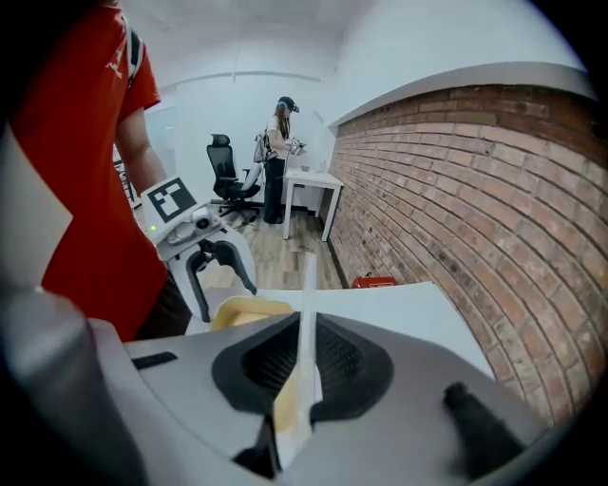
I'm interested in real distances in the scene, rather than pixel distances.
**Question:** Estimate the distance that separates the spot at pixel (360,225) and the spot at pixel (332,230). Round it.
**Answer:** ~25 inches.

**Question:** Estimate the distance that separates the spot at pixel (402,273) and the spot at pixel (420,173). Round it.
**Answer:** ~20 inches.

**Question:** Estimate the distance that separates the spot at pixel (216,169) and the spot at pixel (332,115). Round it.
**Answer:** ~67 inches.

